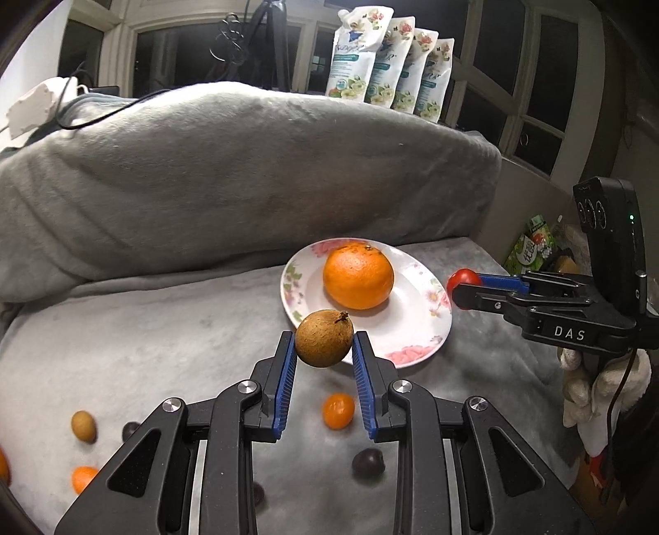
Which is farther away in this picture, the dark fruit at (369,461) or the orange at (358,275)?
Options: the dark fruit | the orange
the orange

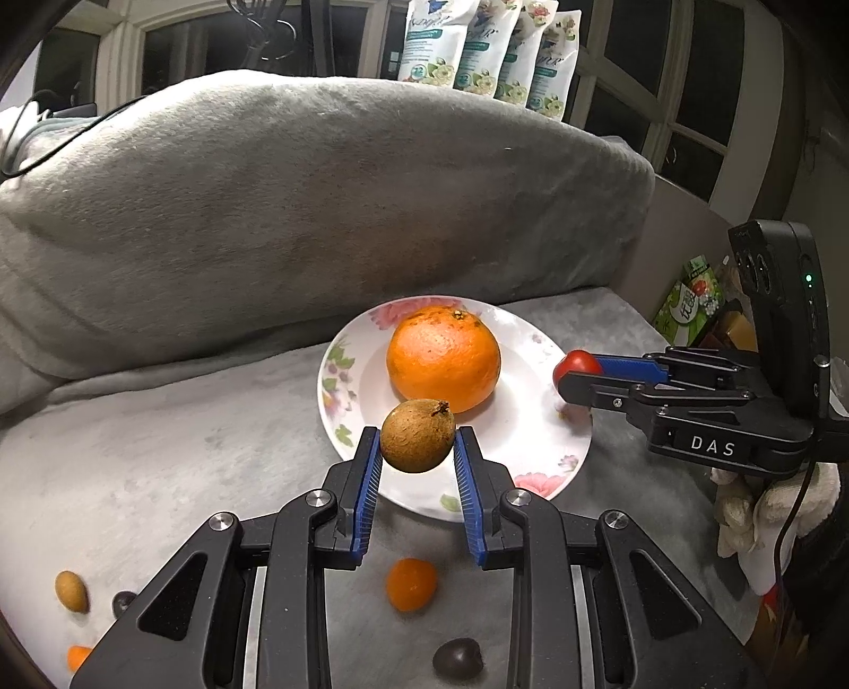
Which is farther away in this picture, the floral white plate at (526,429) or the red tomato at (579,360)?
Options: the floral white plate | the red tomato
the floral white plate

